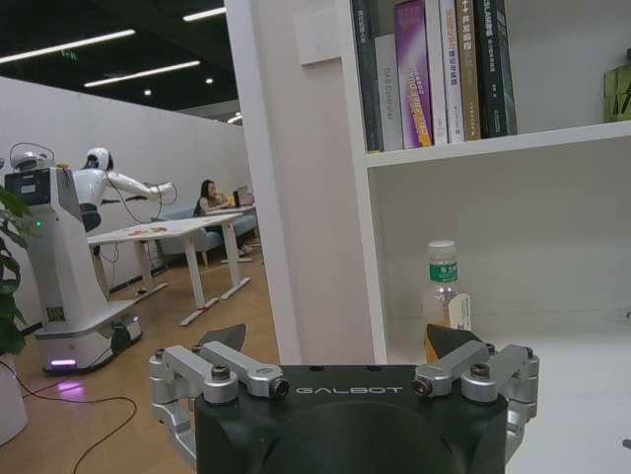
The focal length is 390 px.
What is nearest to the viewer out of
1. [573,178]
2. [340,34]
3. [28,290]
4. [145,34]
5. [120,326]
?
[340,34]

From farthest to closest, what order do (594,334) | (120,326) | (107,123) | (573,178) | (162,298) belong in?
(107,123), (162,298), (120,326), (573,178), (594,334)

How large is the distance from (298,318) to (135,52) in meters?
6.796

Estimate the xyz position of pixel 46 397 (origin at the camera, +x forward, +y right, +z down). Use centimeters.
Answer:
(222.8, -157.2, 90.0)

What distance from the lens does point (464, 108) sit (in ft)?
1.751

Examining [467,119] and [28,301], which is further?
[28,301]

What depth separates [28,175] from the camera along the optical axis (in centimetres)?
231.7

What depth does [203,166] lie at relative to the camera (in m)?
6.276

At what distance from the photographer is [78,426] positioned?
1.909m

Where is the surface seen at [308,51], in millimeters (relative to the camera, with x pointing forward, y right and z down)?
(749, -19, -369)

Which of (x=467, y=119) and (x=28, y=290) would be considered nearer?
(x=467, y=119)

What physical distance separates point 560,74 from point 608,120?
0.113m

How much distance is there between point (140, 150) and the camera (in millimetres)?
5000

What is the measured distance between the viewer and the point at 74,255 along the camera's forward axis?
2403mm

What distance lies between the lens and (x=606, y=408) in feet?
1.525

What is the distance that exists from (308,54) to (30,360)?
313.2 centimetres

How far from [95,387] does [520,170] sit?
8.194 ft

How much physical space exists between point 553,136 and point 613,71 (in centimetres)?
27.7

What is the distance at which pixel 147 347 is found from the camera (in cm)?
273.8

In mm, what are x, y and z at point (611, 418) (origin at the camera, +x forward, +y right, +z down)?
(447, 341, 204)

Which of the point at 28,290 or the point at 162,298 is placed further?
the point at 162,298

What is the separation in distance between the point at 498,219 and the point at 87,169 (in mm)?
2877

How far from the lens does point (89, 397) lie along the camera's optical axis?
2.161 m
